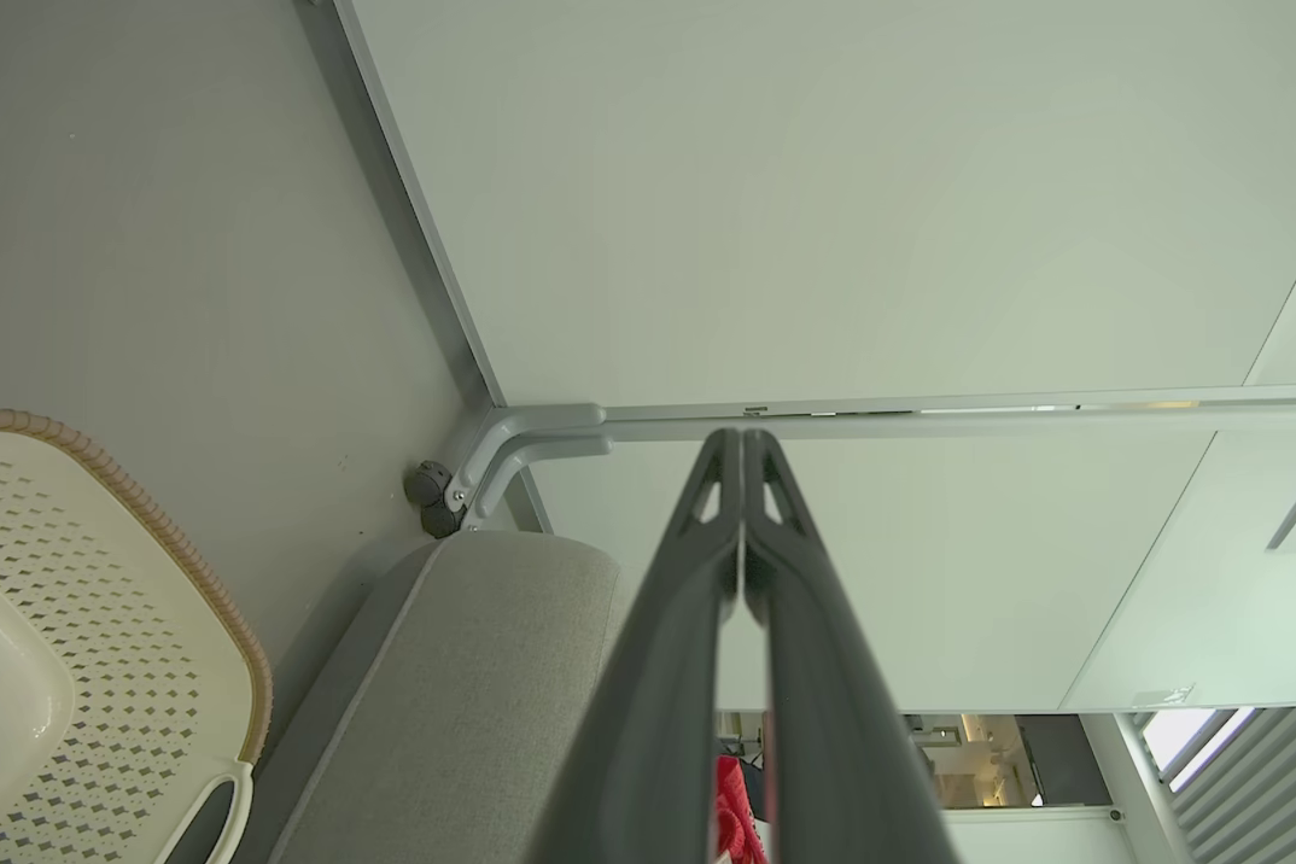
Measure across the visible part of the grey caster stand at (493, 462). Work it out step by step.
Actual size ≈ 29.4 cm
Edges: (417, 505), (597, 405)
Size in the image = √((597 - 417)² + (505 - 405)²) = 206 px
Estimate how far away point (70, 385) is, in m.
0.419
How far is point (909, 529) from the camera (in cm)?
109.0
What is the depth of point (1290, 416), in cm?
90.1
